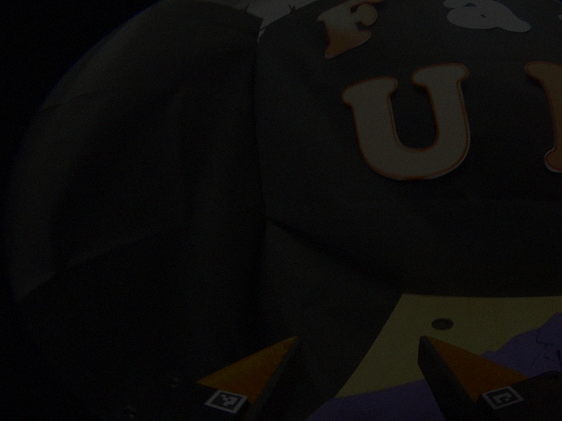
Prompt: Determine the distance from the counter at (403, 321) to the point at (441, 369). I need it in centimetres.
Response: 53.5cm.

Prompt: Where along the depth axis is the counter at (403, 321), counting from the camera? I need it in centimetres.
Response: 49.1cm.

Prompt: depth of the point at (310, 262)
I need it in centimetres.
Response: 81.5cm.

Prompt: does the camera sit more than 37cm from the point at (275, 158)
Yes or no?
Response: Yes.

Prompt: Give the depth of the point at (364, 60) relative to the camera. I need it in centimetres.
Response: 54.1cm.

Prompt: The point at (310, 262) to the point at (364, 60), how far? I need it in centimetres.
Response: 77.3cm.

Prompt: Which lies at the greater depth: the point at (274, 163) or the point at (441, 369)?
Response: The point at (274, 163).

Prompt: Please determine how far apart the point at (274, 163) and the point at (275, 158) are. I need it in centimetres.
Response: 2.1cm.

